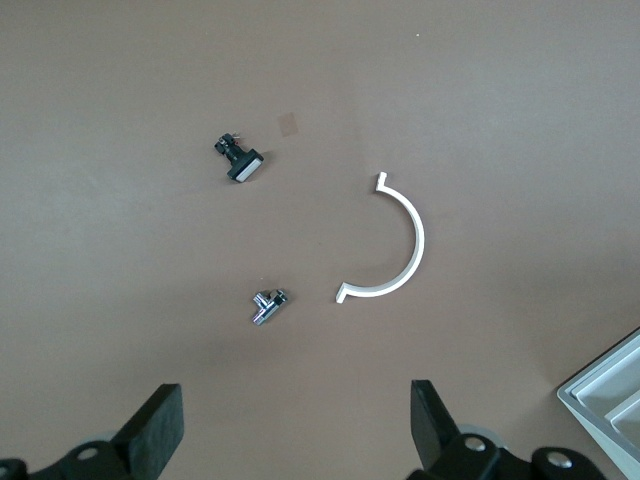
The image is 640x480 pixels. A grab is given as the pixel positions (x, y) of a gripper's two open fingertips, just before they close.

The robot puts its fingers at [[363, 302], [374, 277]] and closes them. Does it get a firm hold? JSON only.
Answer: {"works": true}

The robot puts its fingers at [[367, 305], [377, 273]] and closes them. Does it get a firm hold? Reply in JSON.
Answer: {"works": true}

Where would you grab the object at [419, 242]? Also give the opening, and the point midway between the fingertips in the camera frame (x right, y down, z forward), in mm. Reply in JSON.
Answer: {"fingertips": [[404, 253], [425, 261]], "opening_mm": 31, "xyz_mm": [133, 19, 561]}

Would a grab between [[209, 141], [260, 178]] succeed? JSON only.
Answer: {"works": true}

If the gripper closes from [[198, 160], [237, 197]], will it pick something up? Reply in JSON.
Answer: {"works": false, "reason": "misses"}

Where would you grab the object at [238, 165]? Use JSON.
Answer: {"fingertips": [[220, 174], [249, 143]]}

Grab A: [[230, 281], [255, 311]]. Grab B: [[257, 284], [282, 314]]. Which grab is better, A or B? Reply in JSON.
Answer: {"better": "B", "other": "finger_hits_object"}

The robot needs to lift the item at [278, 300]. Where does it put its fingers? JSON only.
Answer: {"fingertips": [[253, 288], [279, 316]]}

